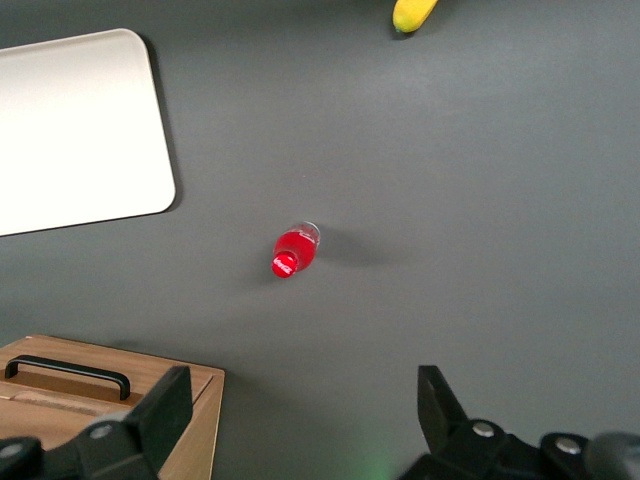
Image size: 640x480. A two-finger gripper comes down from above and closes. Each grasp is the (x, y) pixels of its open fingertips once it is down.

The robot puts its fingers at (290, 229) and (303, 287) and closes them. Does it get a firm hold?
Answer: Yes

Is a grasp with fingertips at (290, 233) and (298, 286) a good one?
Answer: Yes

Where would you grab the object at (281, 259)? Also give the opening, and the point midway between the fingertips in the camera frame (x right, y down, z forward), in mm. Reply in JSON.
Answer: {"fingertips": [[287, 231], [304, 286]], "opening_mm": 74, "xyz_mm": [-36, 23, 490]}

